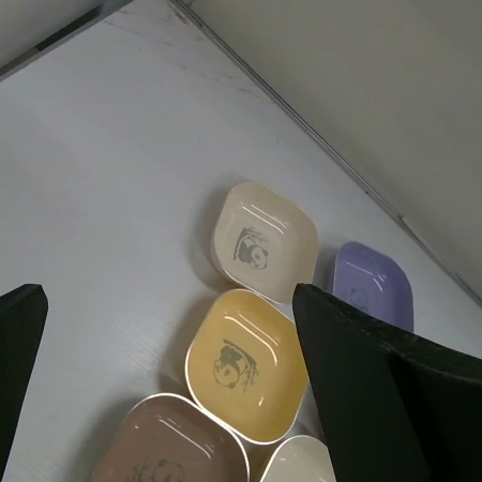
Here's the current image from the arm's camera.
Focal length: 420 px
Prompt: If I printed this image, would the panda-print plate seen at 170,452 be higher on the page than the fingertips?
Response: no

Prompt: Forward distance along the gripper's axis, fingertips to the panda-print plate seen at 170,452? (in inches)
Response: 0.7

